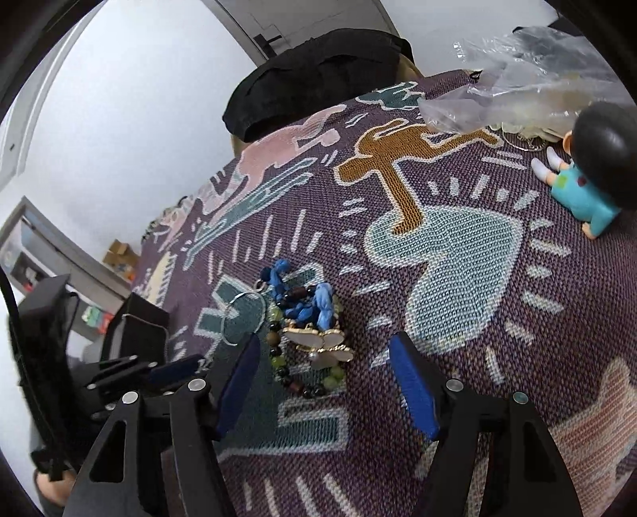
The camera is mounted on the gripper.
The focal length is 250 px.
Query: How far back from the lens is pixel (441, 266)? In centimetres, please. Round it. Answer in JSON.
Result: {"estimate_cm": 14}
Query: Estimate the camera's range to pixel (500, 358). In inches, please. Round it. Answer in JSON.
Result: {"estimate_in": 4}
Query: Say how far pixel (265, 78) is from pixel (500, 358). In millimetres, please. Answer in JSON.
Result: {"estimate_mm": 663}
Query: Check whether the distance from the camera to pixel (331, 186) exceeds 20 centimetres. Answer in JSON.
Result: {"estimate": true}
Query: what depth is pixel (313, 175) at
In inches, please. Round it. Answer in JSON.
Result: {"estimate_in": 10}
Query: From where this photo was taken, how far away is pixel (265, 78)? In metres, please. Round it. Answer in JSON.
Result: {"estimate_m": 0.44}
